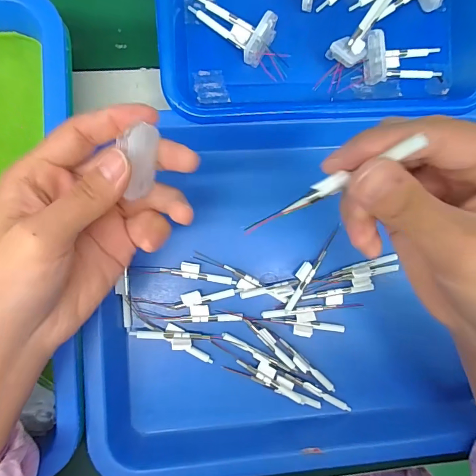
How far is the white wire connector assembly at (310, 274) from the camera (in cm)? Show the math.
Edges: (339, 225), (286, 311)
Real span ≈ 8.0 cm
Span in the image = √((339 - 286)² + (311 - 225)²) = 101 px
Focal length ≈ 360 px
Distance from the camera = focal length × real span / span in the image = 360 × 8.0 / 101 = 28.5 cm
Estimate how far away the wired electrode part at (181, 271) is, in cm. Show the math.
Edges: (133, 267), (237, 282)
Real span ≈ 8.1 cm
Span in the image = √((237 - 133)² + (282 - 267)²) = 105 px
Distance from the camera = focal length × real span / span in the image = 360 × 8.1 / 105 = 27.8 cm
